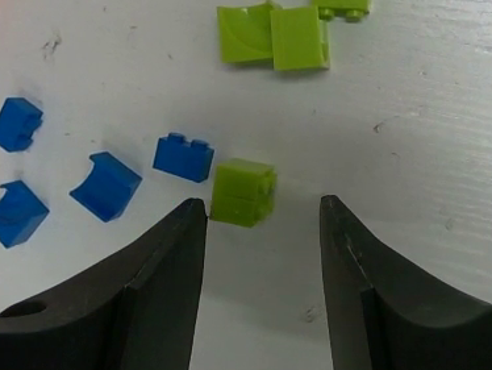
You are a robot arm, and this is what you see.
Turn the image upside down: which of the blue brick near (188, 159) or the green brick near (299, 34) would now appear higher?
the blue brick
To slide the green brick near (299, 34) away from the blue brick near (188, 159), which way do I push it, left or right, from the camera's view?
right
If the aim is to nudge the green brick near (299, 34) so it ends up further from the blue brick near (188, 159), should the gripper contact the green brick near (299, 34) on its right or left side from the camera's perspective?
left
